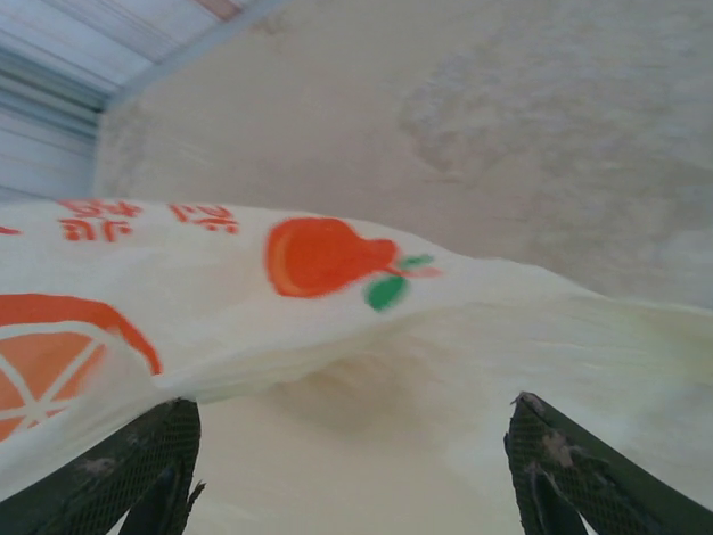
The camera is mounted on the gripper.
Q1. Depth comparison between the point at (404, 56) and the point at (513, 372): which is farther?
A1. the point at (404, 56)

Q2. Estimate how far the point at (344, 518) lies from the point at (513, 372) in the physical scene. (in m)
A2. 0.140 m

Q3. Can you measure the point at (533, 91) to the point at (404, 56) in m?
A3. 0.096 m

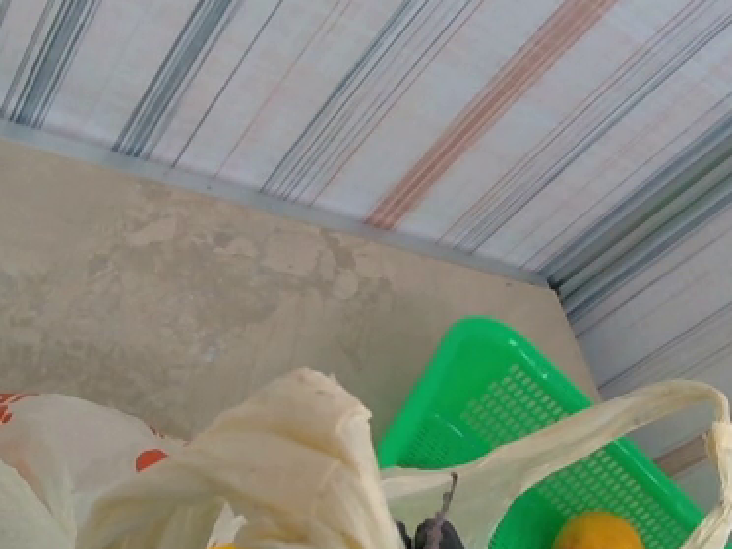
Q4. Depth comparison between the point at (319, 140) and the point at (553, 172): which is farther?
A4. the point at (553, 172)

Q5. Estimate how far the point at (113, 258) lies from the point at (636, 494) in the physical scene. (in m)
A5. 0.459 m

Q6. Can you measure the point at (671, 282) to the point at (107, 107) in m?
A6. 0.623 m

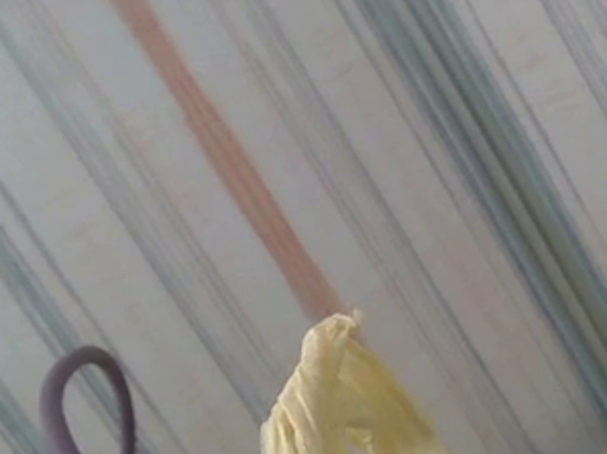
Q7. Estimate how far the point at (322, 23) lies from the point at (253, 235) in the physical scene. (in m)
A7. 0.236 m

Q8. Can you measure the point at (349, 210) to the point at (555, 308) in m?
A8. 0.269 m

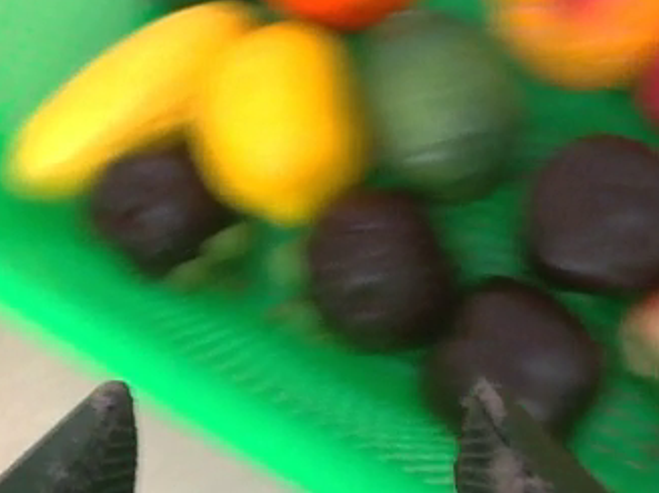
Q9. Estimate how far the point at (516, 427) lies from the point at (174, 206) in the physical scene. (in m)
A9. 0.237 m

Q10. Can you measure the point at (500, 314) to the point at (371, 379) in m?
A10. 0.070 m

